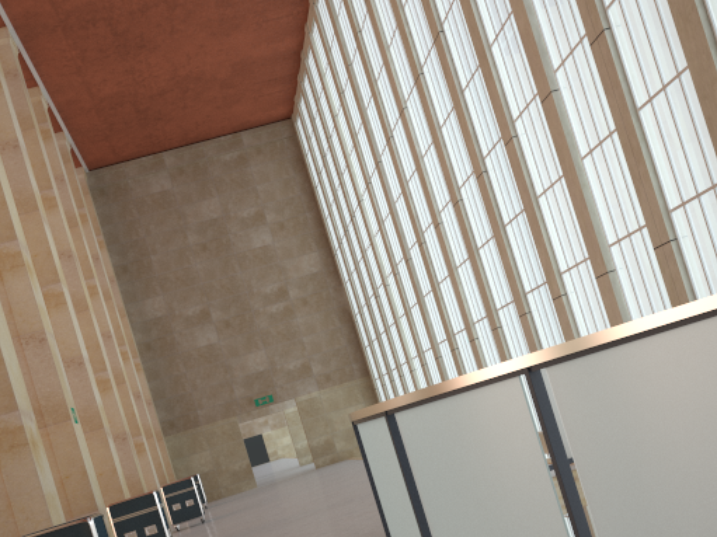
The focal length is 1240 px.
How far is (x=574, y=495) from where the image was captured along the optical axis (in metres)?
8.23

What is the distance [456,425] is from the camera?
9271mm

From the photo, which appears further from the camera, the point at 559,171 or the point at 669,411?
the point at 559,171

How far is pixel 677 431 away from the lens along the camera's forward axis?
24.5ft

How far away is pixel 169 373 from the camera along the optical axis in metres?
61.5

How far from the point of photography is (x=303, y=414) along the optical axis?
6182 cm

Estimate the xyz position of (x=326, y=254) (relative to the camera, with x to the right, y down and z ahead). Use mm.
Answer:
(-1603, -678, 63132)

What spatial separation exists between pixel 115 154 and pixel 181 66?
1136 centimetres

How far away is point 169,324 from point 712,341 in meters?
55.9

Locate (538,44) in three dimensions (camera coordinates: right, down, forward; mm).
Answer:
(3329, -4134, 23149)

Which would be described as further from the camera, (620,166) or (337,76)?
(337,76)

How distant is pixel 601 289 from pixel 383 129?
18061 mm

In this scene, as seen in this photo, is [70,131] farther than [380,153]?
Yes

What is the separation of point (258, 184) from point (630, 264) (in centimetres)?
4293

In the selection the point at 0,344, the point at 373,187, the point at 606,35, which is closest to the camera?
the point at 606,35

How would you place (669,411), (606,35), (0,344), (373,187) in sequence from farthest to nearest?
(373,187)
(0,344)
(606,35)
(669,411)

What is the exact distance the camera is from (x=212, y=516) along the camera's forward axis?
42580 millimetres

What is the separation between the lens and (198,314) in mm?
62082

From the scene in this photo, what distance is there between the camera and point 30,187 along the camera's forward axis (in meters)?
34.7

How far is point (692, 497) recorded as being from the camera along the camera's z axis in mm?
7445

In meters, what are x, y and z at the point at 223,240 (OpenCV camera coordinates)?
(-6.69, -1.36, 62.76)

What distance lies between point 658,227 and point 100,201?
1825 inches

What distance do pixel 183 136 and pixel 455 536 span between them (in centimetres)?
5315
